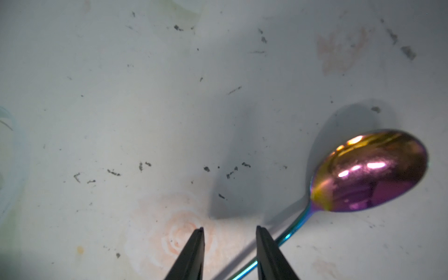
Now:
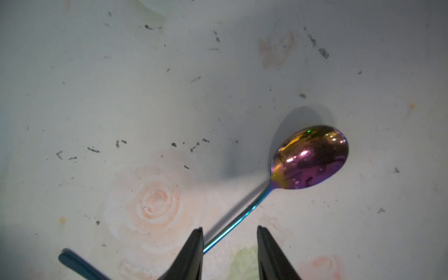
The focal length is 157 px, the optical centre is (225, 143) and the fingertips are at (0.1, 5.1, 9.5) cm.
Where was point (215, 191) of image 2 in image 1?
[253, 225]
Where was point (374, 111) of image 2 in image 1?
out of view
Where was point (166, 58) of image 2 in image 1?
[199, 65]
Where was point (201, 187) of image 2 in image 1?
[239, 221]
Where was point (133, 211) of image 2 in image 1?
[158, 244]
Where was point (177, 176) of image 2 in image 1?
[210, 206]
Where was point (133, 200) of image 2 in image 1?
[158, 232]
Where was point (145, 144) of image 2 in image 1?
[172, 167]
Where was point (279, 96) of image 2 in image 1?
[343, 109]
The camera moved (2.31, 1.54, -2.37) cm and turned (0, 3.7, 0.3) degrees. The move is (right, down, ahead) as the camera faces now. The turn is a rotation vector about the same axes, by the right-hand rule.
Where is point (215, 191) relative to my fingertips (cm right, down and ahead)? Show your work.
Match in image 1: (253, 225)
Lens distortion: small
Corrected for the turn = (253, 225) rotated by (0, -3.7, -0.3) degrees = (243, 224)
Shift in y = 224 - 191 = 33 px
Pixels from centre = 224 - 143 = 81 px
Depth = (focal length * move down - pixels from centre * move ahead) / shift = (157 * 1.54 - 81 * (-2.37)) / 33 = (241.78 - (-191.97)) / 33 = 433.75 / 33 = 13.1 cm
Right of the camera ~ -0.9 cm
Down from the camera ~ 3.8 cm
From the fingertips = (right, down, depth) - fingertips = (-0.9, 3.8, 13.1) - (0.1, 5.1, 9.5) = (-1.0, -1.3, 3.6) cm
Between the fingers? no
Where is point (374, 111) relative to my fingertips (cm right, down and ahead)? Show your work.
Match in image 1: out of view, so can't triangulate
Depth ~ 12.1 cm
Right of the camera = (x - centre x) * depth / focal length = (374 - 225) * 12.1 / 157 = 11.5 cm
Down from the camera = (y - centre y) * depth / focal length = (111 - 143) * 12.1 / 157 = -2.5 cm
From the fingertips = (right, down, depth) - fingertips = (11.5, -2.5, 12.1) - (0.1, 5.1, 9.5) = (11.4, -7.6, 2.6) cm
Between the fingers? no
